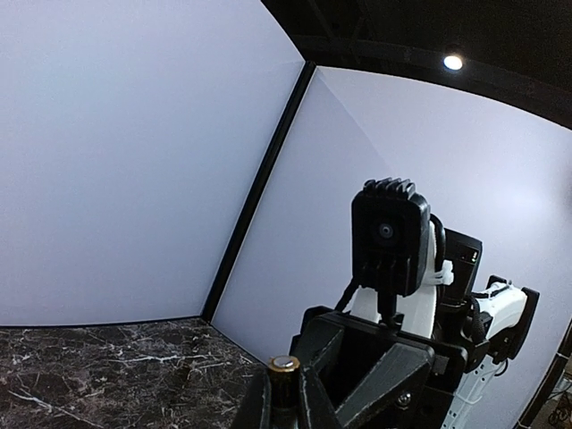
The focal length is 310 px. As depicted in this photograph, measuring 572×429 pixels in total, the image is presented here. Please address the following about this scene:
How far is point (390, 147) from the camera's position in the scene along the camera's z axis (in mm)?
823

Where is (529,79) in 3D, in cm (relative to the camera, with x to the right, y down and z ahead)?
(224.7, -122.2, 190.8)

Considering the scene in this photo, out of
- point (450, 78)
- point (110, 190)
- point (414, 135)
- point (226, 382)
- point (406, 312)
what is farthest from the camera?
point (450, 78)

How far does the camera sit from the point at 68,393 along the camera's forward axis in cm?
37.7

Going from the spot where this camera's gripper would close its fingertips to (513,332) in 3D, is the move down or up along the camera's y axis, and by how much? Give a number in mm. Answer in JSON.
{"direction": "down", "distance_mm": 125}

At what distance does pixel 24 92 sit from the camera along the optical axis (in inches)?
14.68

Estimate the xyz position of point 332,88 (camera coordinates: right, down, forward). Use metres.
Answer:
(0.177, -0.422, 0.946)

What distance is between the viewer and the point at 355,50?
273.5 centimetres

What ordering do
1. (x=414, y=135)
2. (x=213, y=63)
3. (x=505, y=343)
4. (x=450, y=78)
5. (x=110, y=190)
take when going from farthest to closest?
1. (x=450, y=78)
2. (x=414, y=135)
3. (x=213, y=63)
4. (x=110, y=190)
5. (x=505, y=343)

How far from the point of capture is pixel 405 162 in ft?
2.602

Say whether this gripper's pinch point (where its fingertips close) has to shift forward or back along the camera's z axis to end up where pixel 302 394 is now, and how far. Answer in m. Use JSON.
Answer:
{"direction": "back", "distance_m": 0.020}

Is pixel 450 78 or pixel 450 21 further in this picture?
pixel 450 78

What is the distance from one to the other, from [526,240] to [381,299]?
0.729 meters

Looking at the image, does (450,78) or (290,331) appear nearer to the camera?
(290,331)

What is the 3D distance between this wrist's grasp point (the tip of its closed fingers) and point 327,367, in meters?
0.058

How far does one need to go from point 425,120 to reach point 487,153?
0.659 feet

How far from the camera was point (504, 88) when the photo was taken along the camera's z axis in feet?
6.787

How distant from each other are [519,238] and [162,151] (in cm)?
91.0

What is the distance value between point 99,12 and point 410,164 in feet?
2.711

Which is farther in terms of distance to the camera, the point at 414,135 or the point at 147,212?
the point at 414,135

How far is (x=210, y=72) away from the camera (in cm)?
69.6

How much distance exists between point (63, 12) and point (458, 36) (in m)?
2.832

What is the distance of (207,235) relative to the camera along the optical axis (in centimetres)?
90.9

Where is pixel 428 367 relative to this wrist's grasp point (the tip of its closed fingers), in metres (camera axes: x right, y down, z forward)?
(0.066, 0.016, 0.025)

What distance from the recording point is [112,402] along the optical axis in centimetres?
41.6

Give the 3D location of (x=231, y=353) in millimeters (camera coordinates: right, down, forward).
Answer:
(-131, 387, 797)

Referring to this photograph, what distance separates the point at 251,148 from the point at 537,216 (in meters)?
0.846
